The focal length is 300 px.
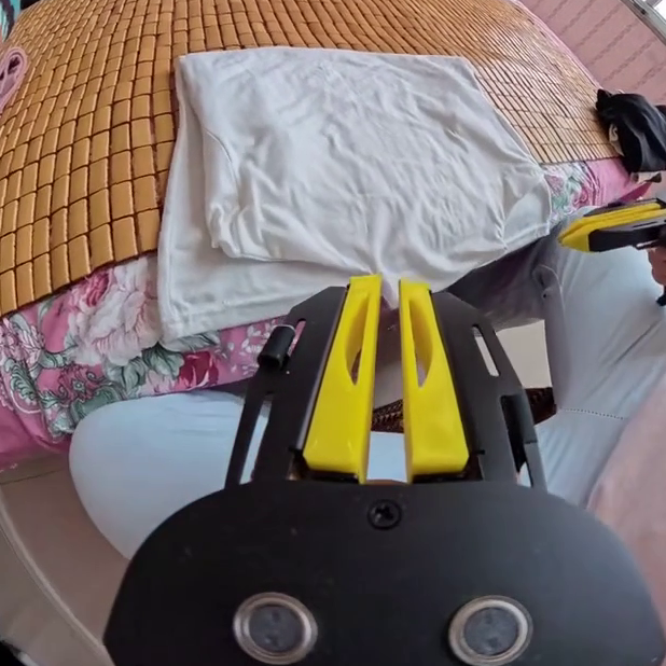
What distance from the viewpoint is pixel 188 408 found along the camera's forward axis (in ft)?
0.845

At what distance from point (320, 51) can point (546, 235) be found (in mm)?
454

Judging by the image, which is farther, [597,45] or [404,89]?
[597,45]

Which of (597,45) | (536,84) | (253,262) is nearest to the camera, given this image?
(253,262)

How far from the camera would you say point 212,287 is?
0.812 feet

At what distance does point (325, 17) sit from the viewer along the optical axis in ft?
1.122

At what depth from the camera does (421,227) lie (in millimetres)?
295

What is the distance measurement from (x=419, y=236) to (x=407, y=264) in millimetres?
34

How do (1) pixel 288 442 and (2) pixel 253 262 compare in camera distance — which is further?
(2) pixel 253 262

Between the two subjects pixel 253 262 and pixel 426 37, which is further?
pixel 426 37

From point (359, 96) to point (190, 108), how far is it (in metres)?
0.210

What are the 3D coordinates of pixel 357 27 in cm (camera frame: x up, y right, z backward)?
(52.5, 1.1, -35.3)

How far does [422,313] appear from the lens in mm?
99

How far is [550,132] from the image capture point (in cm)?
39.5

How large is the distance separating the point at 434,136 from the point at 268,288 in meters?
0.287

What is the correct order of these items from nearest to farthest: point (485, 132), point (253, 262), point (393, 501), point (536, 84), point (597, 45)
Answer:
1. point (393, 501)
2. point (253, 262)
3. point (485, 132)
4. point (536, 84)
5. point (597, 45)

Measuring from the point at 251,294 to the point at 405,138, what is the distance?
25.9 cm

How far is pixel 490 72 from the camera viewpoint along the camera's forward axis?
39.6cm

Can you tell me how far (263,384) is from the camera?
86 millimetres

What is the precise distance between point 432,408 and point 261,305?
209 mm

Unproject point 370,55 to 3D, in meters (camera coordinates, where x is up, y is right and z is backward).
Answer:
(0.411, 0.035, -0.328)

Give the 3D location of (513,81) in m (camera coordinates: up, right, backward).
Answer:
(0.522, 0.361, -0.407)

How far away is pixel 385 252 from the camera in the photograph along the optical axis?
0.934ft
